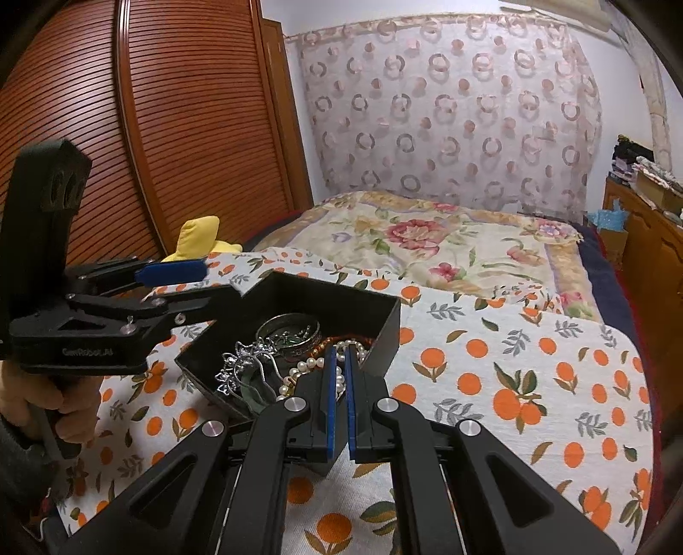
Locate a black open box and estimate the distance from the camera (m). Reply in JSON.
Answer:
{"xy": [384, 328], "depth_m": 0.168}

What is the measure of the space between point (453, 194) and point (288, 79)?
5.230 ft

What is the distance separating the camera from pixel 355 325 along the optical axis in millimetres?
221

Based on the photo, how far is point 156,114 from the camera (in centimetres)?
57.3

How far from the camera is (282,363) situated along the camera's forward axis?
0.681ft

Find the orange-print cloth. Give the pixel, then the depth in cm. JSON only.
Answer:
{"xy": [533, 384], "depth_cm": 16.1}

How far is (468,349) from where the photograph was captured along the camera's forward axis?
207 mm

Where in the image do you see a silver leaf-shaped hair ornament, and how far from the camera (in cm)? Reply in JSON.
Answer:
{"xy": [243, 363], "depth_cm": 20.3}

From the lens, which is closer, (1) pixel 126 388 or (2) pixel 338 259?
(1) pixel 126 388

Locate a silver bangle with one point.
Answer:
(290, 324)

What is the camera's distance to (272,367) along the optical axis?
0.660 feet

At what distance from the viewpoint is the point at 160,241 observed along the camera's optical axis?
0.77 meters

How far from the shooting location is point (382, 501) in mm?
121

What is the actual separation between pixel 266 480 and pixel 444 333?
0.698 feet

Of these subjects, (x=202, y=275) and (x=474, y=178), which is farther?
(x=474, y=178)

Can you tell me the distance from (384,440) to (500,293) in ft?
2.22

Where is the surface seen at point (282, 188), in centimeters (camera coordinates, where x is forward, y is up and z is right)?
(124.7, 50.8, -29.3)

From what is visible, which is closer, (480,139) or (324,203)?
(324,203)

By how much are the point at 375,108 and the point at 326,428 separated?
2.12 m

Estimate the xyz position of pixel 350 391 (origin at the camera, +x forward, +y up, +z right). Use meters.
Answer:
(0.091, -0.037, 0.004)

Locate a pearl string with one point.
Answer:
(307, 365)

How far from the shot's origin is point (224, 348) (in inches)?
8.20
